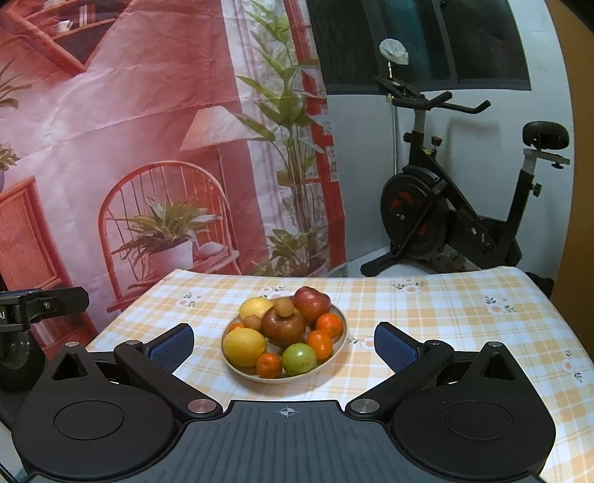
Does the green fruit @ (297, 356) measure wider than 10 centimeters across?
No
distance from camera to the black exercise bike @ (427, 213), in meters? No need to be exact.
1.22 meters
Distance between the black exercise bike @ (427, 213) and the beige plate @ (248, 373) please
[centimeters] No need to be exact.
120 centimeters
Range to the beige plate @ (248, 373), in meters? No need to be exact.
0.37 meters
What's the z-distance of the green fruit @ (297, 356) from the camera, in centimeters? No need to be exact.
34 centimeters
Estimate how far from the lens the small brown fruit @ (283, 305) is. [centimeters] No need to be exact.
38 centimeters
